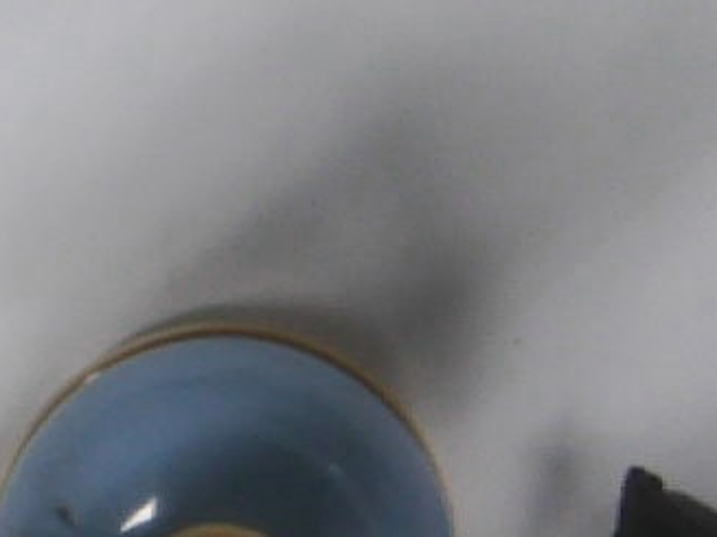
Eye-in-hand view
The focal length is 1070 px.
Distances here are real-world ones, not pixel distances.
A straight line from pixel 148,461 to pixel 224,417 would be 11 millimetres long.
The distance from pixel 672,44 to pixel 630,516 is 80 millimetres.
Between pixel 286,193 and pixel 224,417, the more distant from the lens is pixel 286,193.
Comparing pixel 672,44 and pixel 148,461, the smaller distance from the camera belongs to pixel 148,461.
Pixel 112,231 sits 151 millimetres from the camera.
The camera's distance to pixel 630,516 comes out to 108 millimetres.
Measured from the camera, pixel 246,533 is 115 millimetres away.
